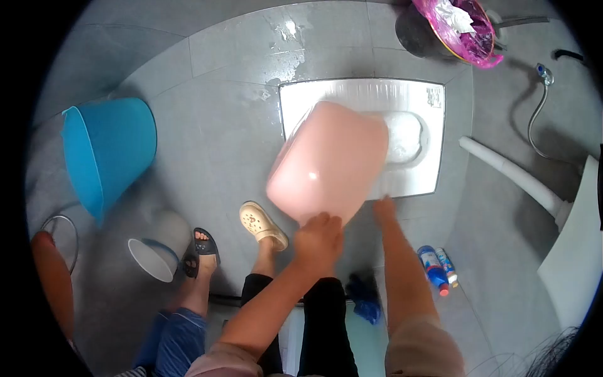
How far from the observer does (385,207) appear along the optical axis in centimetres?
45.3

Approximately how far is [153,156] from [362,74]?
2.759 feet

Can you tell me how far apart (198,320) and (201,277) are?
0.686 ft

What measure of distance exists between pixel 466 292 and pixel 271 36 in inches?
48.47

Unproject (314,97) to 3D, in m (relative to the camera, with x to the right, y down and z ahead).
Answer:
(-0.021, -0.273, 0.543)

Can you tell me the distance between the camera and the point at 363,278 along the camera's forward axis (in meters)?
0.85

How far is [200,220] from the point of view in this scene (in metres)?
0.72

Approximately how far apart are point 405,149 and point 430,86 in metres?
0.27

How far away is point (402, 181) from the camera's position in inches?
26.71

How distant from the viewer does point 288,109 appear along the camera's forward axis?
0.56m

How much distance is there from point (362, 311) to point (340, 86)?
3.074 ft

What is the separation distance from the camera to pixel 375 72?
50.2 cm

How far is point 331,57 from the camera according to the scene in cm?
47.7

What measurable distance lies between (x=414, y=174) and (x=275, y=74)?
596mm

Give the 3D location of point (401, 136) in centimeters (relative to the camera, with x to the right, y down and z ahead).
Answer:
(31.3, -19.7, 68.9)

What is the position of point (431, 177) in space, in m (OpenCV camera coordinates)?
(0.437, -0.041, 0.673)

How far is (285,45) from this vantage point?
1.498 ft

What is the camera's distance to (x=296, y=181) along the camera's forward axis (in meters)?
0.32
